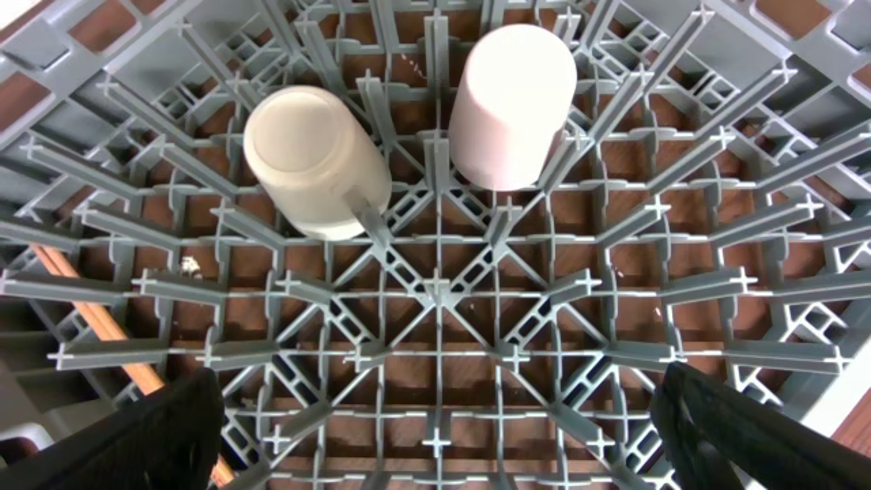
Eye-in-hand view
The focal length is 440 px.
(1) open gripper how much for the white cup near (313, 155)?
[A] 6.0 centimeters [B] 12.4 centimeters
Solution: A
(2) Quick one: depth of the white cup near (313, 155)?
[A] 21.9 centimeters [B] 5.1 centimeters [C] 10.6 centimeters
Solution: A
